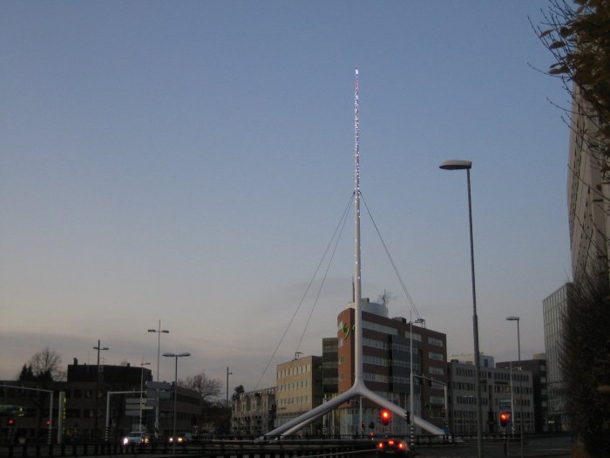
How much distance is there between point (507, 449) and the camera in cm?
5388

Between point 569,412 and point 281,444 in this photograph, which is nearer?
point 569,412

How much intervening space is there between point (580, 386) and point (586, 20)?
21745 millimetres

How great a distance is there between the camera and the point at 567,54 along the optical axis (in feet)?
35.3

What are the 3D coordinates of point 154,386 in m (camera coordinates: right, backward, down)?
(-8.78, -46.62, 9.16)

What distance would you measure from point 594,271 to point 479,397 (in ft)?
21.8

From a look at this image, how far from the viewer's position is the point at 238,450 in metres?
54.5

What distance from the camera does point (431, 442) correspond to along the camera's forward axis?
72312mm

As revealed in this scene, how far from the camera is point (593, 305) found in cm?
2867

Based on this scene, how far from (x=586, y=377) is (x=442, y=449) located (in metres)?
42.5

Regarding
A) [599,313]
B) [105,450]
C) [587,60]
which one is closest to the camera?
[587,60]

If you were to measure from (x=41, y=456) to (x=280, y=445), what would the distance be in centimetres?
2443

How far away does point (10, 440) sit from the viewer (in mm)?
67062

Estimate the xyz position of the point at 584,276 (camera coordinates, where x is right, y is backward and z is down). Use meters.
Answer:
(10.77, -30.77, 1.85)

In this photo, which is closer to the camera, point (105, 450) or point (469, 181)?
point (469, 181)

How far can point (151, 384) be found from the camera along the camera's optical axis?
46.6 metres

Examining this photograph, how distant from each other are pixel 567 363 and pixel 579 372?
4.78ft

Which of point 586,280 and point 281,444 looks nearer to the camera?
point 586,280

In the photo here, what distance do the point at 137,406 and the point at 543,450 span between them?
32268mm

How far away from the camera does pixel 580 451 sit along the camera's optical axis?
31.9 m

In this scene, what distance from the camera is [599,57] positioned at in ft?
34.4

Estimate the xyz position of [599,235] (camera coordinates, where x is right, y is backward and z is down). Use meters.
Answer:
(13.94, -37.81, 0.33)

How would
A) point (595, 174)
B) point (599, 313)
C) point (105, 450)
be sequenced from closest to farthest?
1. point (599, 313)
2. point (595, 174)
3. point (105, 450)
